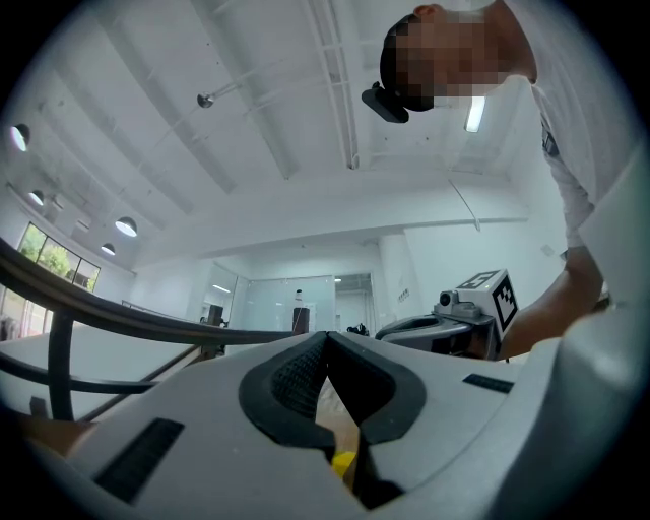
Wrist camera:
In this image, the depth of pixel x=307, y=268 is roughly 15 ft.
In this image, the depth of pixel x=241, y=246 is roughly 8 ft.
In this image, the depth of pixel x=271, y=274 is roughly 16 ft.
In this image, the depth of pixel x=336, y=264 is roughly 15 ft.
